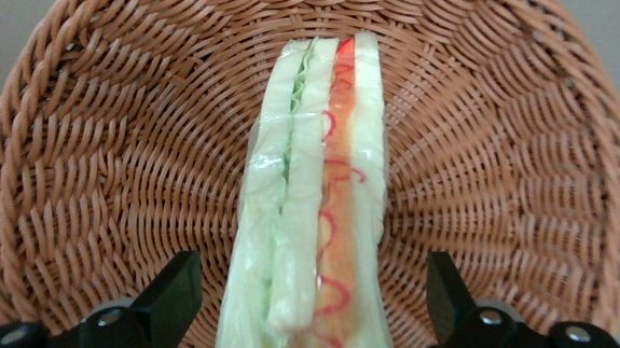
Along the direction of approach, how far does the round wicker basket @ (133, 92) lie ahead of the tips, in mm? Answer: 64
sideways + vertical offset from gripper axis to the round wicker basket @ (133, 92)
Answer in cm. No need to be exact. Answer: left: 10, up: 6
